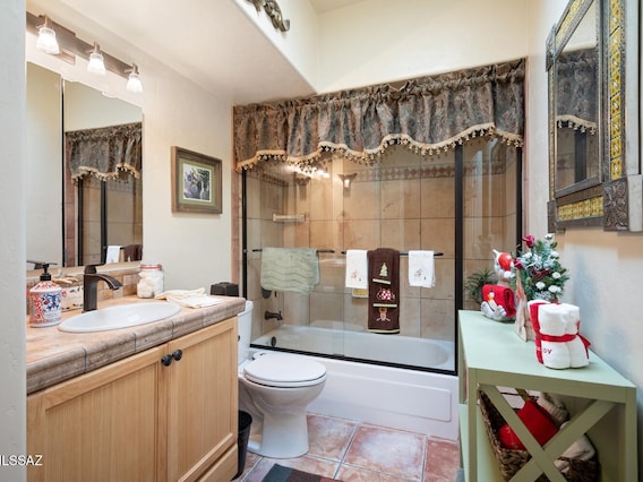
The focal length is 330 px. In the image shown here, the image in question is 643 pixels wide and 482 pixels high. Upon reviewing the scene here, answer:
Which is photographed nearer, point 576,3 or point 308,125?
point 576,3

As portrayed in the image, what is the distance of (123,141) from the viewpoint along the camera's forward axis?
167 centimetres

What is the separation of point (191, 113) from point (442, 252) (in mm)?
1925

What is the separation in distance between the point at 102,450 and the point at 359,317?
1922mm

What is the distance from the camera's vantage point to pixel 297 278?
255 cm

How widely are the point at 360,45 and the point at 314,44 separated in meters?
0.31

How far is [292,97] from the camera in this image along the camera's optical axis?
2.38 metres

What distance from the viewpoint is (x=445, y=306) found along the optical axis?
8.14 ft

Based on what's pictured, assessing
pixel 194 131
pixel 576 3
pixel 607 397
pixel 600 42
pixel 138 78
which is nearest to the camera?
pixel 607 397

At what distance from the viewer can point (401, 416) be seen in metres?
2.08

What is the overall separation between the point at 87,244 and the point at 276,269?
1.32 metres

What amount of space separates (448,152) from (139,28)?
1.89 meters

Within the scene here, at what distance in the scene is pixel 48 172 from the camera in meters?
1.36

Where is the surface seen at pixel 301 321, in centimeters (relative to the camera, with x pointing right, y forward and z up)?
(-17, 277, -68)

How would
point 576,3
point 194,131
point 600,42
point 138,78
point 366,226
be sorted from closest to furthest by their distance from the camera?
point 600,42 → point 576,3 → point 138,78 → point 194,131 → point 366,226

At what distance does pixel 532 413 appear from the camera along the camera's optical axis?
3.46 feet

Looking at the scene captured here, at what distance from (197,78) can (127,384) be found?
1.83m

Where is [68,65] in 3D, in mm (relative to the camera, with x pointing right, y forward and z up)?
(-1117, 1419, 777)

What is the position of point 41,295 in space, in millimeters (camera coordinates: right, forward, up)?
(-984, 1125, -193)

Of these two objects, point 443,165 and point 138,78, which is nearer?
point 138,78

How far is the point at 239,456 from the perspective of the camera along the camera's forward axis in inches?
64.2

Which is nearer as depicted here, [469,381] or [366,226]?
[469,381]

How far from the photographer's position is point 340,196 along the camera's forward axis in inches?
106
